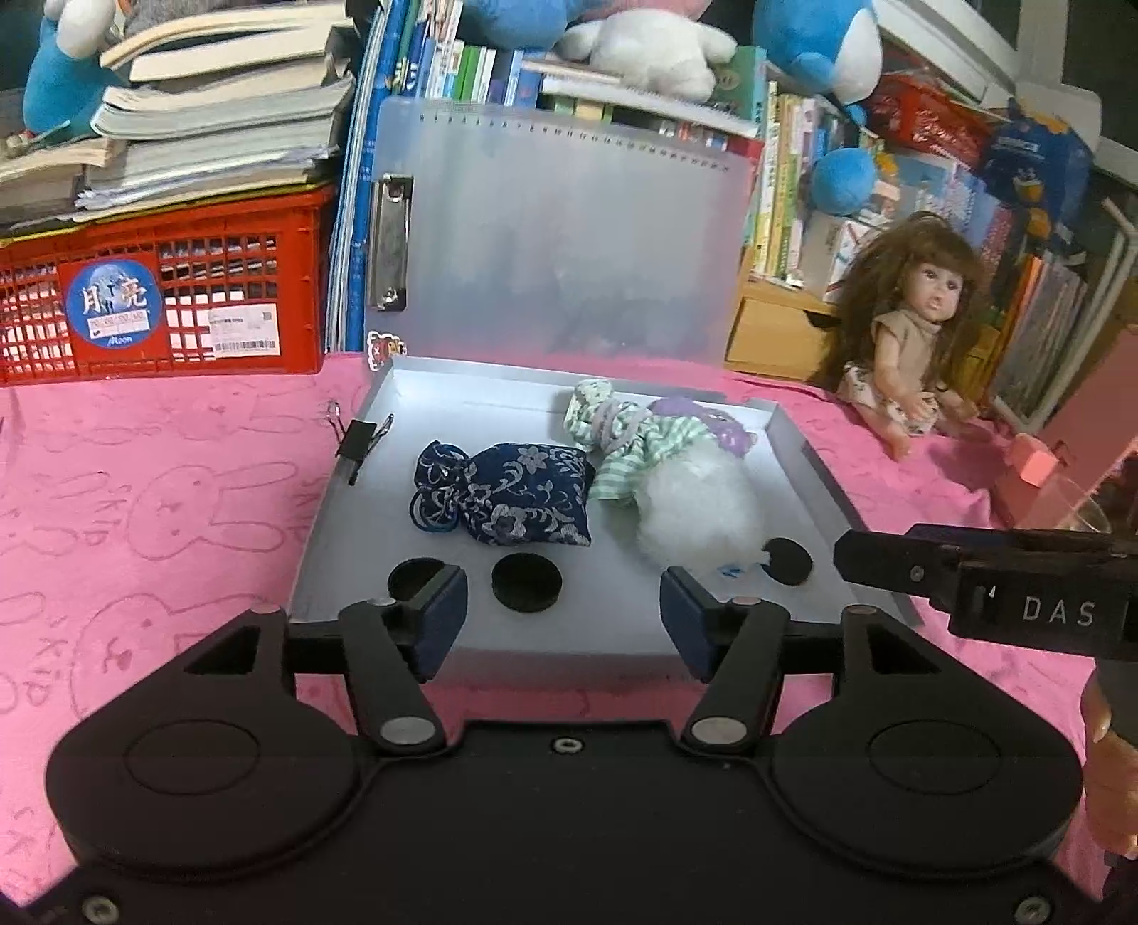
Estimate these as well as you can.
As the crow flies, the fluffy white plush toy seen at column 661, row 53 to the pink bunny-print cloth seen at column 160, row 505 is 537 mm.
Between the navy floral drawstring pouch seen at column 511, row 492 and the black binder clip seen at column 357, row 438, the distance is 92 mm.
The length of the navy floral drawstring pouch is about 86 mm.
